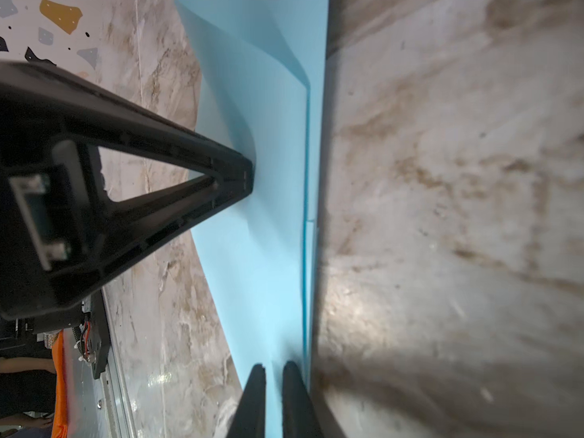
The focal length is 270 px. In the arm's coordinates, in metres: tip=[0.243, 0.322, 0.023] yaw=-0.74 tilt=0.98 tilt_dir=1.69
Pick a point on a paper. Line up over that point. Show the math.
Paper: at (270, 257)
Where the gripper would land: (287, 371)
Gap right in the picture ≈ -0.007 m
Gap up in the picture ≈ 0.039 m
Picture right, in the arm's axes = (cos(yaw), sin(yaw)) = (cos(-0.74), sin(-0.74)) = (0.738, -0.674)
Picture up, in the arm's axes = (-sin(yaw), cos(yaw)) = (0.674, 0.738)
Move = gap right × picture right + gap up × picture up = -0.007 × (0.738, -0.674) + 0.039 × (0.674, 0.738) = (0.021, 0.034) m
Target = tip + move = (0.243, 0.322) + (0.021, 0.034) = (0.264, 0.356) m
Distance to move = √(0.021² + 0.034²) = 0.040 m
Already lined up (within 0.02 m)? 0.040 ≥ 0.02, so no
